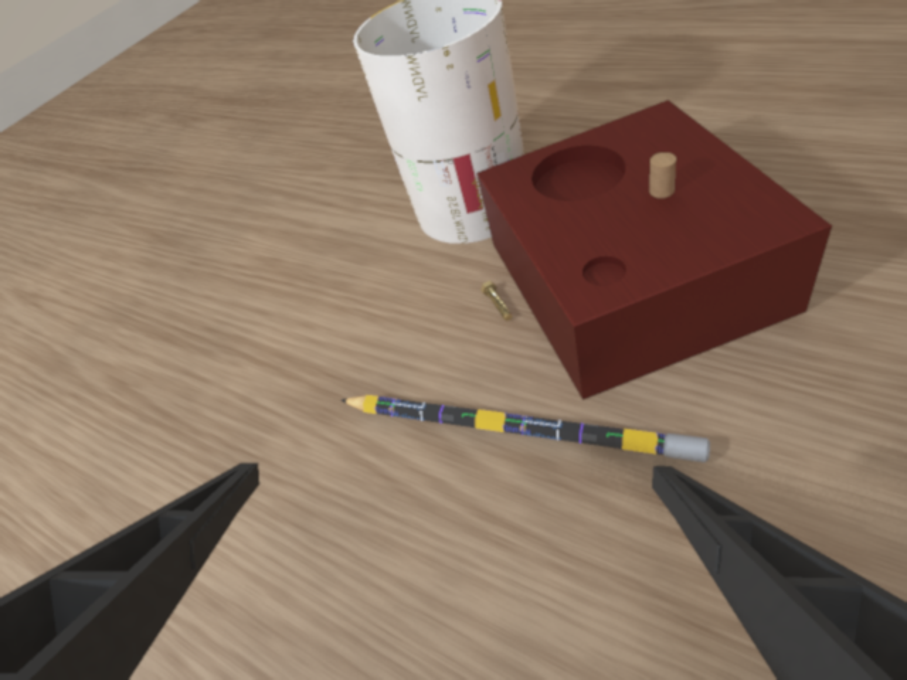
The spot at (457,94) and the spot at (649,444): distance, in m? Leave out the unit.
0.154
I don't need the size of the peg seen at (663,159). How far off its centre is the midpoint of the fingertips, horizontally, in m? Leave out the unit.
0.144
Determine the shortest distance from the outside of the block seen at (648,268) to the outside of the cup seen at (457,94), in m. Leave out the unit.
0.006
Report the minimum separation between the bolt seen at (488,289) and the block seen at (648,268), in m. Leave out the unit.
0.009
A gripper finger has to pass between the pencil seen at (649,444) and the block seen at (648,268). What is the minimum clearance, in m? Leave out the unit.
0.012
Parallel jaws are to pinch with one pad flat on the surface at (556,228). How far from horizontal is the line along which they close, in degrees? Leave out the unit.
90
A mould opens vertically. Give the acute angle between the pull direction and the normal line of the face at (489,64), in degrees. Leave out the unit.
90
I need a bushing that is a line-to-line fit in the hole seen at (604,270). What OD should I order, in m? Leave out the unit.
0.015
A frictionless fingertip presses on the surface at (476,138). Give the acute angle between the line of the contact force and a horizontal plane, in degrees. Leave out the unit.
1
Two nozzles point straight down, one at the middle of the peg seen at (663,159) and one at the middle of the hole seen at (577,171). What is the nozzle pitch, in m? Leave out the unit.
0.036
